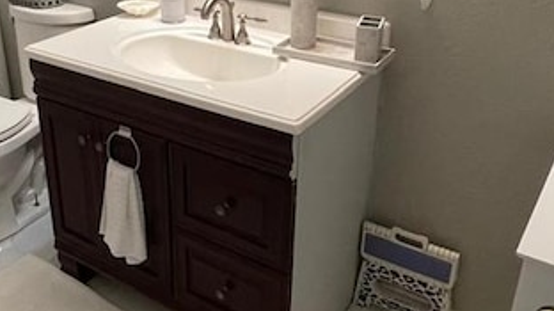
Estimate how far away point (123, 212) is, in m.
1.615
